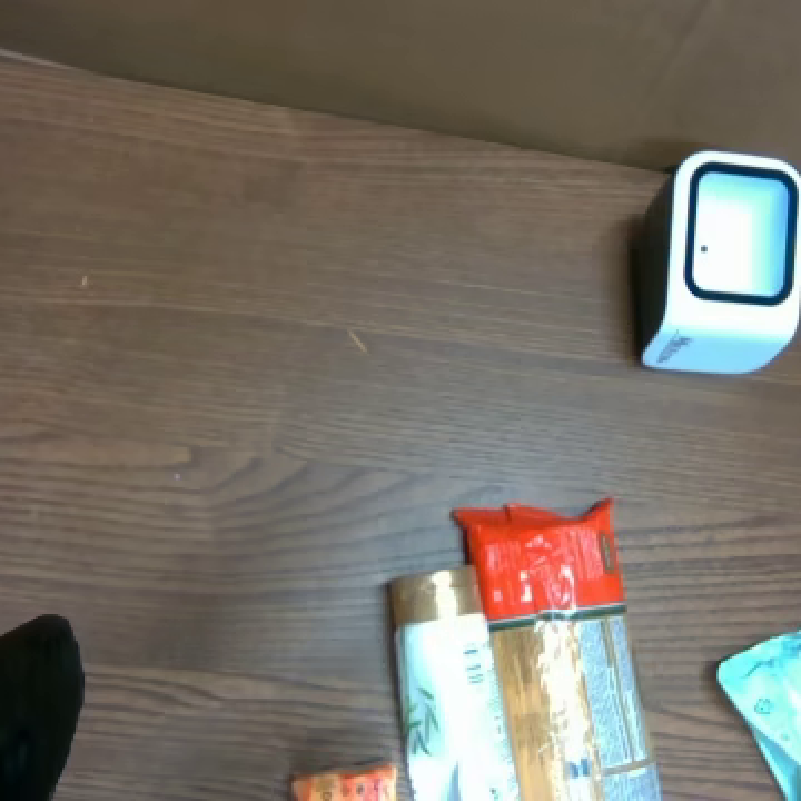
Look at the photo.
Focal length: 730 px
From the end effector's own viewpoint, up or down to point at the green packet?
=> Down from the camera's view.
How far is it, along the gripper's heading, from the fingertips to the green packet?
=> 24.7 cm.
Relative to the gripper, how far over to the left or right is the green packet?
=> Probably 19.6 cm to the right.
